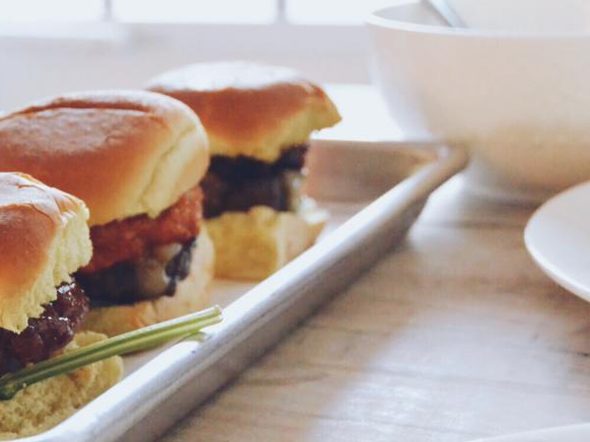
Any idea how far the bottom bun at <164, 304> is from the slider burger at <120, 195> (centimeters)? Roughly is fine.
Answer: 4 cm
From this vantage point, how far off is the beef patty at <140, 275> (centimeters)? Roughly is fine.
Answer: 48 cm
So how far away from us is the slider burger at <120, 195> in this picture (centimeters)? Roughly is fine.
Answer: 47 cm
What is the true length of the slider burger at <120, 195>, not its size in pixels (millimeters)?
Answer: 74 mm
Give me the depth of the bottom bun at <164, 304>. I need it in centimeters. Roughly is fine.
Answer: 49 cm
